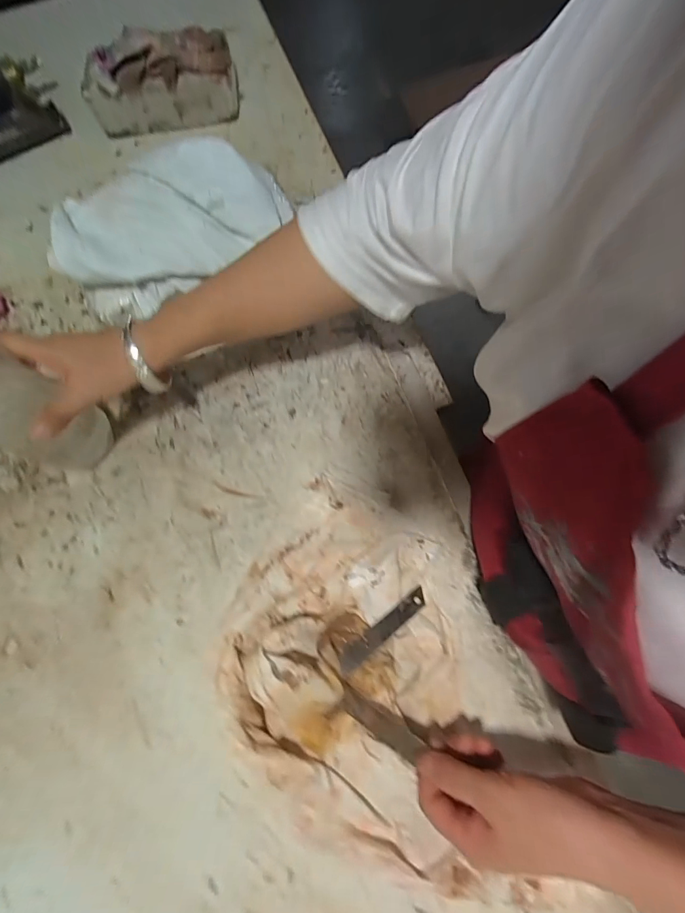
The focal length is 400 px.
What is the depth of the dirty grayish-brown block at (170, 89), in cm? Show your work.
Edges: (81, 82), (238, 82)
Physical size: about 21.7 cm
Size in pixels = 238 - 81 = 157 px
Depth = focal length * physical size / size in pixels = 400 * 21.7 / 157 = 55.3 cm
